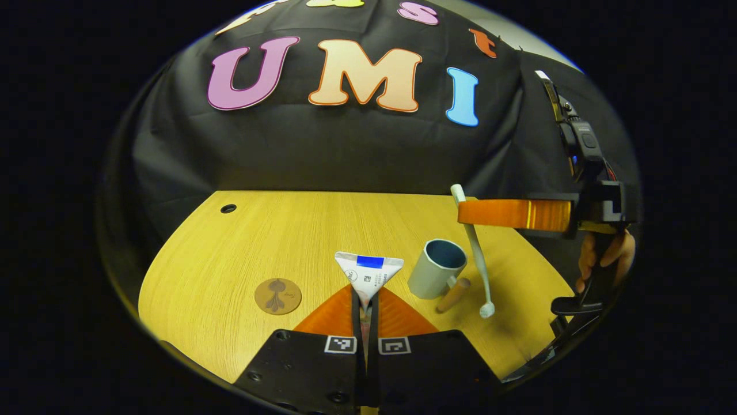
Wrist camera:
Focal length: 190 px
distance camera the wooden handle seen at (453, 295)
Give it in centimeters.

21.5 cm

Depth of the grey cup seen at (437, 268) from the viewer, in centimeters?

22.8 cm

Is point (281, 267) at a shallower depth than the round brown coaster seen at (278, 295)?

nope

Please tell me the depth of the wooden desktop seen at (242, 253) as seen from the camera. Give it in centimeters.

32.0 cm

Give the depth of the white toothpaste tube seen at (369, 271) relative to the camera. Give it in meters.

0.131 m

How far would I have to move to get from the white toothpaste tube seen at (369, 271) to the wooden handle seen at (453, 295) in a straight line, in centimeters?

17.0 cm

